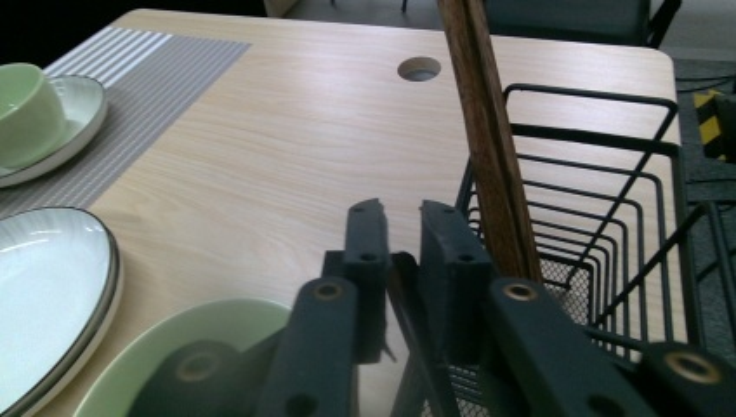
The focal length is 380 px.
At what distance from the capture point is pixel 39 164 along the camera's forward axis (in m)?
0.370

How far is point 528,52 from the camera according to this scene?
42.2 cm

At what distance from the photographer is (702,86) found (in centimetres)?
128.0

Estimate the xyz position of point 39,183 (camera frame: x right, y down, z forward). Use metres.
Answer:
(-0.349, -0.025, 0.398)

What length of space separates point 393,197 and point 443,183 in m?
0.045

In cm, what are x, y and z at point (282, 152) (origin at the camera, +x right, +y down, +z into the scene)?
(-8.5, -5.5, 37.7)

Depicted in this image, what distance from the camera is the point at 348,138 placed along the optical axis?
1.235 feet

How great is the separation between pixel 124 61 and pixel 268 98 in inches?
10.72

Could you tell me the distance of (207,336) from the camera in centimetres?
19.6

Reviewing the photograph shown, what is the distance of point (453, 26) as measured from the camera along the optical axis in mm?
149

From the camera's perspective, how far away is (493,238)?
159 millimetres

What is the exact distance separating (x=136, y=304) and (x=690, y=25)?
199.6 centimetres

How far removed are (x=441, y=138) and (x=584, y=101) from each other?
14.4cm

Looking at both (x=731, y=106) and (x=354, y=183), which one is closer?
(x=354, y=183)

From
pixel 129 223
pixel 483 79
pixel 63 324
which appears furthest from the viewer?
pixel 129 223

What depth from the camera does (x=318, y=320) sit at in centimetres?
6.1

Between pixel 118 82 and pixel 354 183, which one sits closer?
pixel 354 183

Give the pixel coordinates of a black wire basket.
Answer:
(599,174)
